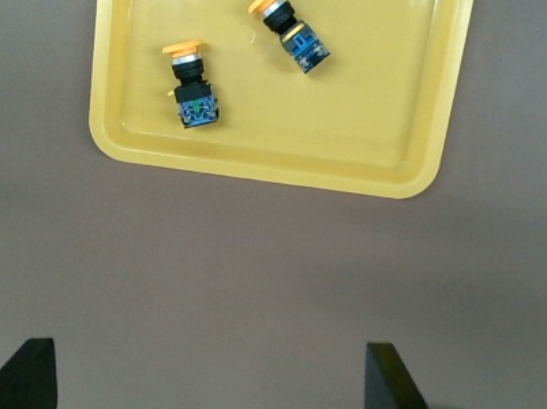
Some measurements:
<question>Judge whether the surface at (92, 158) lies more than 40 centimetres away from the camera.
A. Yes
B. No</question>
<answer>A. Yes</answer>
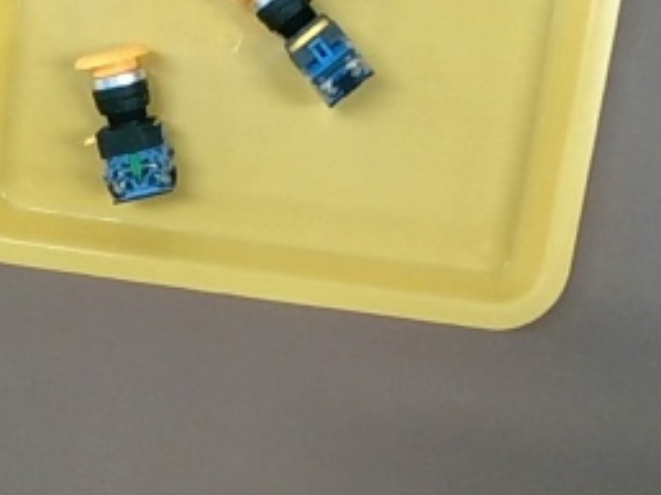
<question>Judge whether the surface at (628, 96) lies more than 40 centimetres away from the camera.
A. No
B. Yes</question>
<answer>B. Yes</answer>
